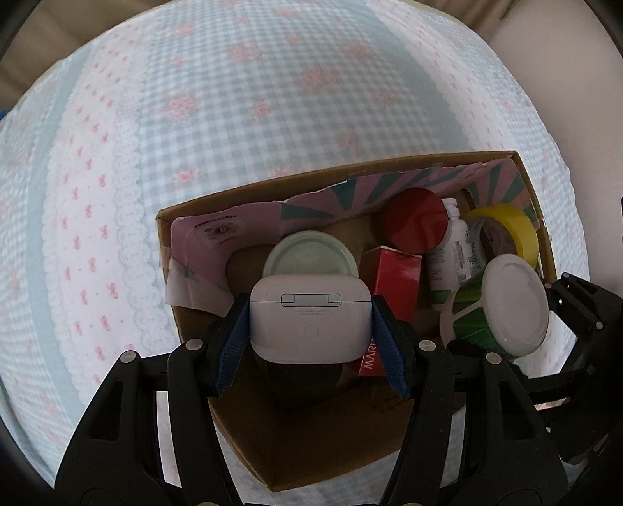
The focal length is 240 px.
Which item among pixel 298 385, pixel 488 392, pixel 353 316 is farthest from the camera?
pixel 298 385

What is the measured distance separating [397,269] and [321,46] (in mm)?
314

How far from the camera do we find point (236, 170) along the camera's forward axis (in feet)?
0.664

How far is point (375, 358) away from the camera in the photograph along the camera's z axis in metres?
0.157

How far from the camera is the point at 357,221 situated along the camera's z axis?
210mm

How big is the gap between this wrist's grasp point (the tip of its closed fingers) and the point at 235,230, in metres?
0.062

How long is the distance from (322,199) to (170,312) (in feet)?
0.504

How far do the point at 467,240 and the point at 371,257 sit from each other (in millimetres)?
91

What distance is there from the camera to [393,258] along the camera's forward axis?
177 millimetres

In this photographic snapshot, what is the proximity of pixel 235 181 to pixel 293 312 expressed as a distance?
147 mm

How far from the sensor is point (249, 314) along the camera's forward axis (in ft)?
0.318

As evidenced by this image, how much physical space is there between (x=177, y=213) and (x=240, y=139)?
0.140 meters

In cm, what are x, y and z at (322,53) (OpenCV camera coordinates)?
(1.5, -25.5, 25.2)

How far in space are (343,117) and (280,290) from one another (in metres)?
0.212

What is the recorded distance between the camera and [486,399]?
4.4 cm

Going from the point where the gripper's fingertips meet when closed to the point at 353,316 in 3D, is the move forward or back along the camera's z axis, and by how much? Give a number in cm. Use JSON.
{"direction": "back", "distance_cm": 3.6}

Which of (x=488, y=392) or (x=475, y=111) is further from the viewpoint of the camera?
(x=475, y=111)

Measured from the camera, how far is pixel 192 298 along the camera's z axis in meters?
0.093

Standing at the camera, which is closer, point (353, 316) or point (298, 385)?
point (353, 316)

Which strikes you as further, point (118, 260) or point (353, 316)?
point (118, 260)

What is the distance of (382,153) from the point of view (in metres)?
0.232

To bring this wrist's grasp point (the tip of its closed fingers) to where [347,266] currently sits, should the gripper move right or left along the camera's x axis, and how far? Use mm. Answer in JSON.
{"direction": "right", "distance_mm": 25}

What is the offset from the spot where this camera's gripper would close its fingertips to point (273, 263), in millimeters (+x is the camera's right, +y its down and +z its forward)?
(-24, -21, 20)

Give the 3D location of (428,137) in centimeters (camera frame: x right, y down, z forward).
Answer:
(14.5, -12.8, 25.0)

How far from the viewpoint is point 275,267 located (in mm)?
150

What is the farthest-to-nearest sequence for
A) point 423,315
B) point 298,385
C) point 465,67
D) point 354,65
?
point 465,67 → point 354,65 → point 423,315 → point 298,385

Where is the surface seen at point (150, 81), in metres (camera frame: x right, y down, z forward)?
(-0.207, -0.206, 0.204)
